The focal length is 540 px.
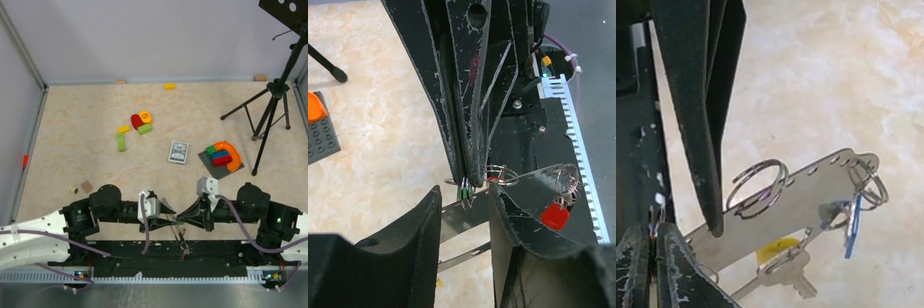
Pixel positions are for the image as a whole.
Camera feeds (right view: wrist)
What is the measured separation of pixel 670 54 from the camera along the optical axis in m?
0.127

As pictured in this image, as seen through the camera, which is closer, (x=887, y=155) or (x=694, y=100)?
(x=694, y=100)

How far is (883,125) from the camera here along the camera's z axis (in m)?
0.401

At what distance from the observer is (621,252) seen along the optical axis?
11.3 centimetres

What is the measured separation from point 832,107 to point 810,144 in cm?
3.6

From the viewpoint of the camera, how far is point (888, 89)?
1.370 feet

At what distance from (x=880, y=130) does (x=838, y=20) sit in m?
0.109

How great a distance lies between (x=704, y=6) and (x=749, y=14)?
0.348m

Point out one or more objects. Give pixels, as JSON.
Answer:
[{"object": "keys", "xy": [783, 279]}]

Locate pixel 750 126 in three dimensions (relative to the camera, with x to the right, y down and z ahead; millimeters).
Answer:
(-16, -20, 403)

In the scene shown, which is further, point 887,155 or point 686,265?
point 887,155

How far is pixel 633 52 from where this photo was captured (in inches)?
17.20

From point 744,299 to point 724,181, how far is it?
89 mm

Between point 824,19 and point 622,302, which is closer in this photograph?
point 622,302

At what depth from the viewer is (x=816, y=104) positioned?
16.24 inches

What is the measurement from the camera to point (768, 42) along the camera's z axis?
44.6 centimetres

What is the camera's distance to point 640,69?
1.421ft

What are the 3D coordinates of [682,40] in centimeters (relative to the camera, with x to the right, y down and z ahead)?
(-2.1, -2.7, 12.6)
